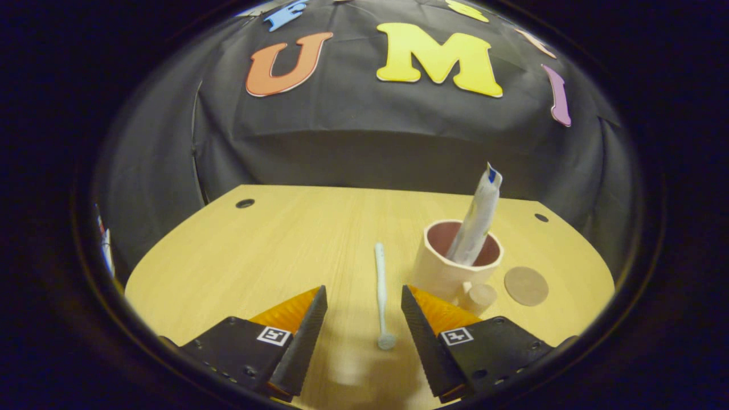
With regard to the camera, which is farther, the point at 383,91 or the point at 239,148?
the point at 239,148

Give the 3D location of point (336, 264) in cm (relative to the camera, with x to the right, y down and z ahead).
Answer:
(-4.2, 8.5, 24.3)

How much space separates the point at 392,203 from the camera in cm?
43.7

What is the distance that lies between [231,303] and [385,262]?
0.22m

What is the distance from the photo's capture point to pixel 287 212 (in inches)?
14.72

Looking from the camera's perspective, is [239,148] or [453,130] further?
[239,148]

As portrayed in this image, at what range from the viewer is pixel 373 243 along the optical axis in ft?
0.96

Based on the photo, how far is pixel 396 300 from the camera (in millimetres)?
188

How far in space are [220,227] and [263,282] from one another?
209 millimetres

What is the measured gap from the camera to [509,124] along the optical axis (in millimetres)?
349

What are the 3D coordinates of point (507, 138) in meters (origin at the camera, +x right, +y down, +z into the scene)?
(0.404, -0.237, 0.373)

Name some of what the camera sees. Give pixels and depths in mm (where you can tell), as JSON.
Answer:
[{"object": "bench", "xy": [285, 250], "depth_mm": 259}, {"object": "toothbrush", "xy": [381, 293], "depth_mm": 194}, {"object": "toothpaste", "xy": [477, 219], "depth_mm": 104}, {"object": "coaster", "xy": [525, 286]}, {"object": "cup", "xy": [453, 267], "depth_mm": 117}]

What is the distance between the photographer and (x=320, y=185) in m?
0.53

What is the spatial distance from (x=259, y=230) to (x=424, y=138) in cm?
45.6

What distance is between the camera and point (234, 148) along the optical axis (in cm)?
49.2

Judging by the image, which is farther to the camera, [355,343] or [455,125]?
[455,125]

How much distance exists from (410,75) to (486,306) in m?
0.56

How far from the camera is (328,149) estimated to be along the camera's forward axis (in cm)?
47.0
